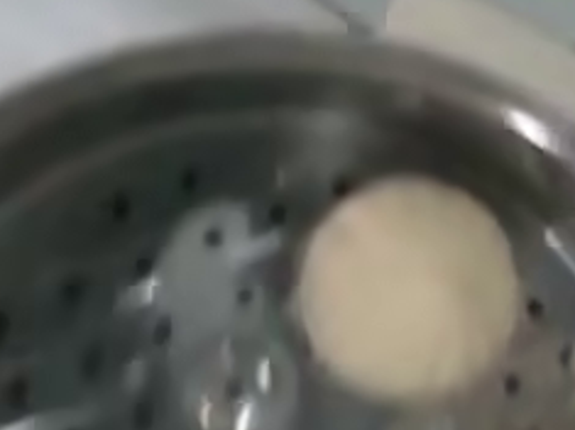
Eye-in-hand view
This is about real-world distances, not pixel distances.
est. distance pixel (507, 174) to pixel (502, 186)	0.01 m
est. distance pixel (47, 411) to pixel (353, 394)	0.10 m
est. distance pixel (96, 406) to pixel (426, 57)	0.16 m
